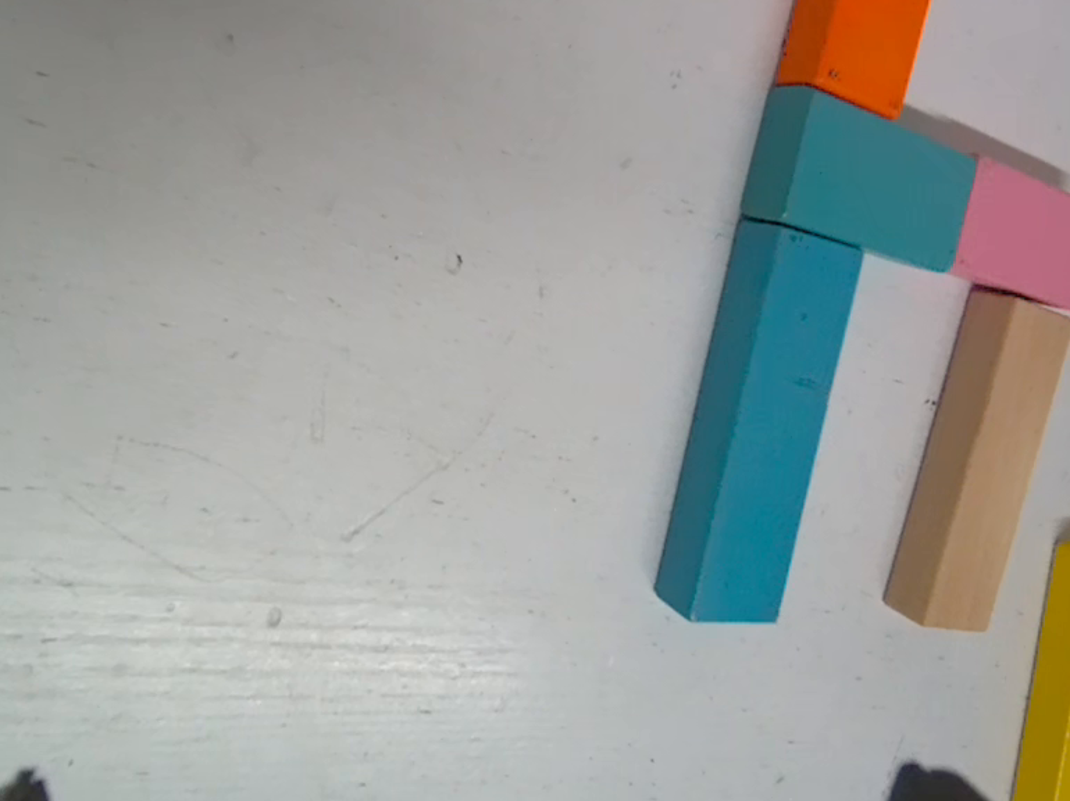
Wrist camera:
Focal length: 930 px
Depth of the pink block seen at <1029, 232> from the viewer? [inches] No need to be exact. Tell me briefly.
The pink block seen at <1029, 232> appears at a camera distance of 10 inches.
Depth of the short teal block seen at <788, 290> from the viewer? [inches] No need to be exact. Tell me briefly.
The short teal block seen at <788, 290> appears at a camera distance of 9 inches.
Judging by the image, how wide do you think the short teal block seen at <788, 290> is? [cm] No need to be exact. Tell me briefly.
To grasp the short teal block seen at <788, 290>, the gripper must open about 3 centimetres.
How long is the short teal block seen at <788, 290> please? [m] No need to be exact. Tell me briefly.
Measured along its longest side, the short teal block seen at <788, 290> is about 0.09 metres.
